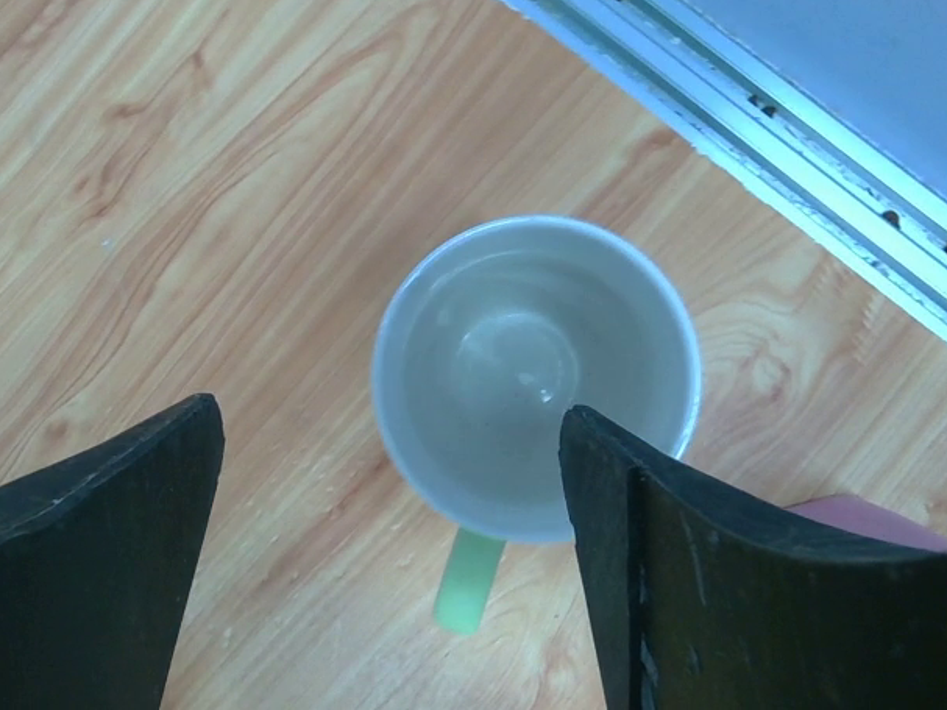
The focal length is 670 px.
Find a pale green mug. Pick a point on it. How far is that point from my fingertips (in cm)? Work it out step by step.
Where the fingertips would meet: at (387, 413), depth ≈ 14.9 cm
Pale green mug: at (539, 323), depth ≈ 26.2 cm
Ahead = object depth − fingertip depth = 26.2 − 14.9 = 11.3 cm
Right of the fingertips ≈ 5.5 cm
Down from the fingertips ≈ -2.1 cm
Distance = √(ahead² + right² + down²) = √(11.3² + 5.5² + (-2.1)²) = 12.7 cm
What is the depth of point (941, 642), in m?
0.04
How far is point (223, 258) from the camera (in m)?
0.28
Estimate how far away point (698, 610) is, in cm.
7.4
